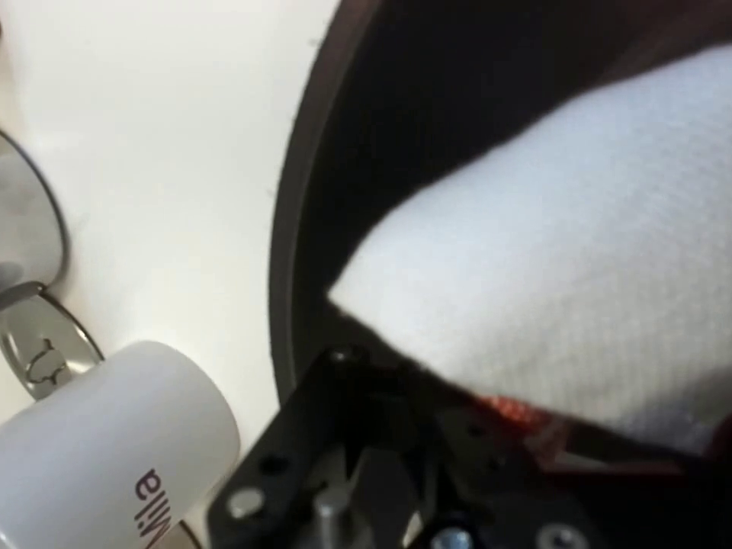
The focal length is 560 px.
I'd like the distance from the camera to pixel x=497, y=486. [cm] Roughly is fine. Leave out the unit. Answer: 9
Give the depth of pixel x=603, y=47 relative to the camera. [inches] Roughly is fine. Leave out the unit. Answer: 5
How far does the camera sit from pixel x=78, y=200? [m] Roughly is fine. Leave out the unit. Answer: 0.27
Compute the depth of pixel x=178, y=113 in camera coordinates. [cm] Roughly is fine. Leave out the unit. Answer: 21
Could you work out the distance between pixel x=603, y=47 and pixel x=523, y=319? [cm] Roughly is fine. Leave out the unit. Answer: 8
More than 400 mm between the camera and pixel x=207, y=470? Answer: nope
